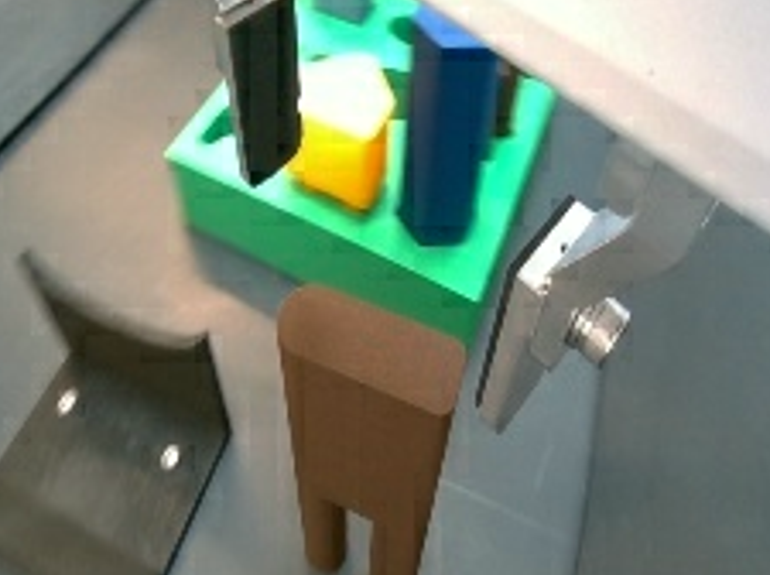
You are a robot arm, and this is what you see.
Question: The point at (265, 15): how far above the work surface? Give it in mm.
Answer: 217 mm

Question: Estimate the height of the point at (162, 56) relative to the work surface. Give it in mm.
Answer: 0 mm

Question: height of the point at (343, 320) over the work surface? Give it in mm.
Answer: 151 mm

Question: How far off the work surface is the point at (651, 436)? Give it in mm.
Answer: 34 mm

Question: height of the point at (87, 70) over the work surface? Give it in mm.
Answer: 0 mm

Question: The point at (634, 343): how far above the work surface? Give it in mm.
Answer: 23 mm

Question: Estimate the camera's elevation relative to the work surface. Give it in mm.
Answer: 289 mm

